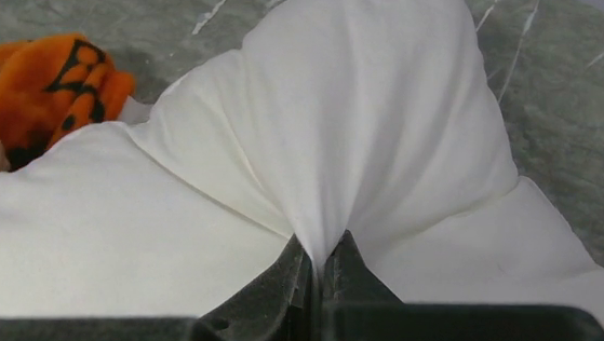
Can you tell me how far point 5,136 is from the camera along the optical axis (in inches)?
13.53

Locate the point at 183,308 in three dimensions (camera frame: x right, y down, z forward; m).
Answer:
(-0.043, 0.051, 0.177)

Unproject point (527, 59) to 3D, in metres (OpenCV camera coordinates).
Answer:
(0.205, -0.101, 0.408)

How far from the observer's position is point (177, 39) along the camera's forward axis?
458 millimetres

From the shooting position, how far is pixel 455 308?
33 mm

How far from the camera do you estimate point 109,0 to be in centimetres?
48.1

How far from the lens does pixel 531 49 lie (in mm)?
412

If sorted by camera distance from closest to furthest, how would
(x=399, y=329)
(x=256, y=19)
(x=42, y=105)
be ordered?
(x=399, y=329)
(x=42, y=105)
(x=256, y=19)

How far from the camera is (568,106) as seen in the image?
1.278 feet

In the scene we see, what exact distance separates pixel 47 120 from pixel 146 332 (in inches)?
14.88

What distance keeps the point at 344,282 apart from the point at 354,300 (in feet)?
0.033

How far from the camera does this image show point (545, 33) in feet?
1.360

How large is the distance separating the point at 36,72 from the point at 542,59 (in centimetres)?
41.9

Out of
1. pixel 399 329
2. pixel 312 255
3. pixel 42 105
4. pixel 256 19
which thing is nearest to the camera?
pixel 399 329

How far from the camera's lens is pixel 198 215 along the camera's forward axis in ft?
0.618

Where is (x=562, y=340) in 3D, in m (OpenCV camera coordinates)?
(0.018, 0.012, 0.031)

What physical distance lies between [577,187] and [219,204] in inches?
12.38

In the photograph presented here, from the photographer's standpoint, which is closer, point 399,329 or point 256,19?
point 399,329

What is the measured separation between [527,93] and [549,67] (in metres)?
0.034

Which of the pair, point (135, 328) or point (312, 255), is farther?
point (312, 255)

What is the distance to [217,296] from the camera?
0.576ft

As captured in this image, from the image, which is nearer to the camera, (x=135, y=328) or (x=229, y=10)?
(x=135, y=328)
